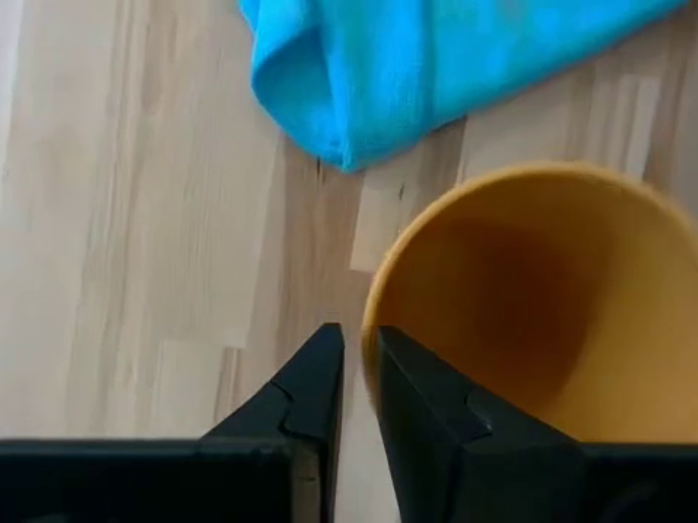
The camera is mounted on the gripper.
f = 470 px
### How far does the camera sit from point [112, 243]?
23.1 cm.

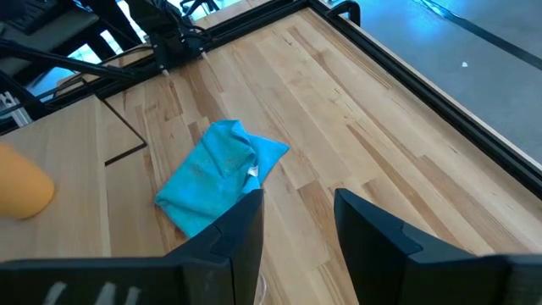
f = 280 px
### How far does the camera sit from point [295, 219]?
41.9 cm.

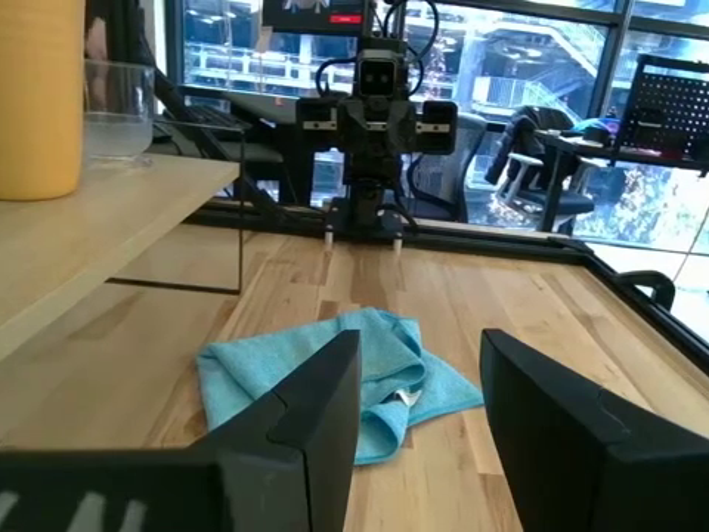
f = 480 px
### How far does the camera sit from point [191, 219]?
75.8 cm.

